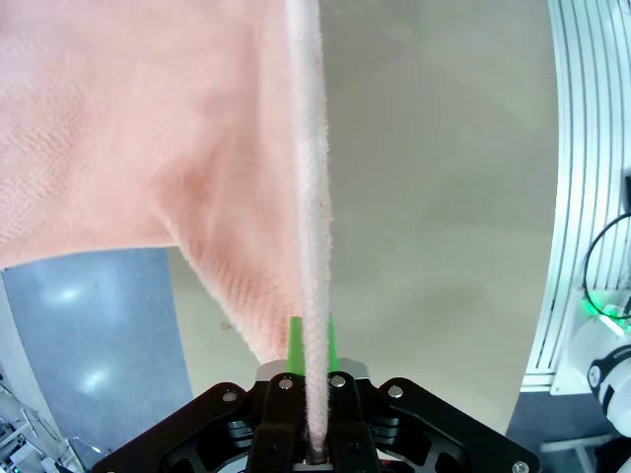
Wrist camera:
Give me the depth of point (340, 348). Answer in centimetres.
53.7
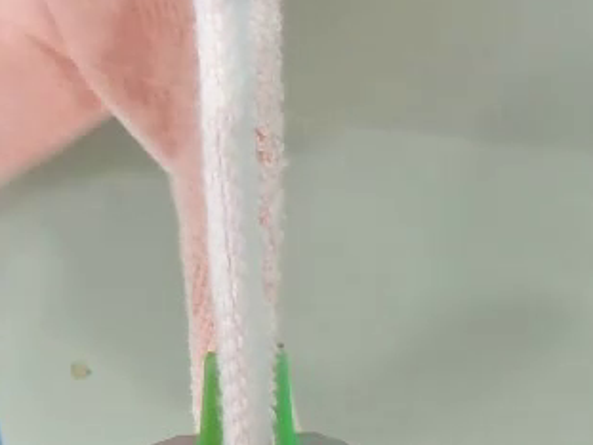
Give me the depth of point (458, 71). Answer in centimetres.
44.9
